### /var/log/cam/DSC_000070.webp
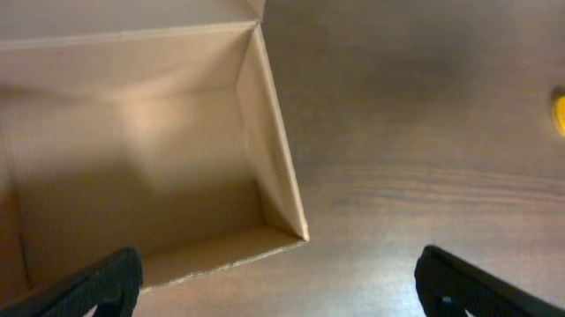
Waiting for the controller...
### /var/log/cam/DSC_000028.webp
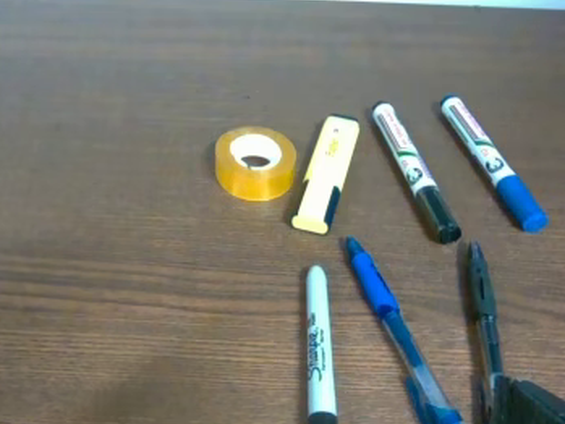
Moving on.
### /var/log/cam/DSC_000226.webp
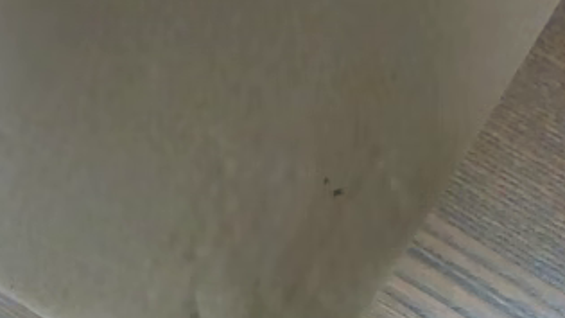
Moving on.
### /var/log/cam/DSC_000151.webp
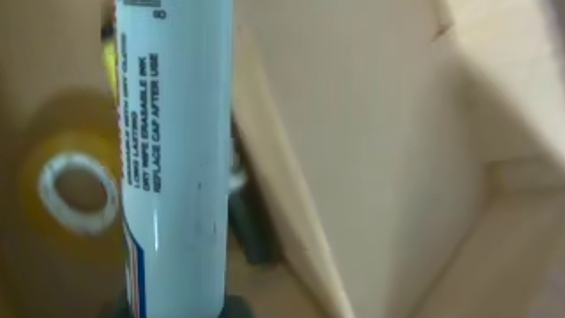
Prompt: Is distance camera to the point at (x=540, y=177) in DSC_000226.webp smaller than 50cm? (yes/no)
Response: yes

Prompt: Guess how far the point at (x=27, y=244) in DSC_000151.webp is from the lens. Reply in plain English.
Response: I'd say 26.1cm.

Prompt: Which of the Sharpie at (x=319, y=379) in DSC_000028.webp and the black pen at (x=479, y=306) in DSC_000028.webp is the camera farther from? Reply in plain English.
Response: My answer is the black pen.

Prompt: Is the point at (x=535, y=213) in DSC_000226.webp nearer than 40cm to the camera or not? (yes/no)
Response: yes

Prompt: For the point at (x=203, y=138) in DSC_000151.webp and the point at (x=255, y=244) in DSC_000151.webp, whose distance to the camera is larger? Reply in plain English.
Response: The farther one is the point at (x=255, y=244) in DSC_000151.webp.

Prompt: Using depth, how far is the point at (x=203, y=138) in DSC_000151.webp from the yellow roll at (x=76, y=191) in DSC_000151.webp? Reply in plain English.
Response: About 21.1cm apart.

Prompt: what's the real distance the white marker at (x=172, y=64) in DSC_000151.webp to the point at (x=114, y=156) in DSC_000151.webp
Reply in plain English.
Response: They're about 20.2cm apart.

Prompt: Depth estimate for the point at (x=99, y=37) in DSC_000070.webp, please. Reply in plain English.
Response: Estimated at 15.9cm.

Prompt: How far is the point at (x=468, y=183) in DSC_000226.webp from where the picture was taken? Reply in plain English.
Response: Close to 21.0cm.

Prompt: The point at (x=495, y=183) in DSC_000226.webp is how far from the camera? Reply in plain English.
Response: It's 20.8cm away.

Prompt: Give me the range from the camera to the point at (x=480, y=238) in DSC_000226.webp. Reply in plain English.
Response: Approximately 21.1cm.

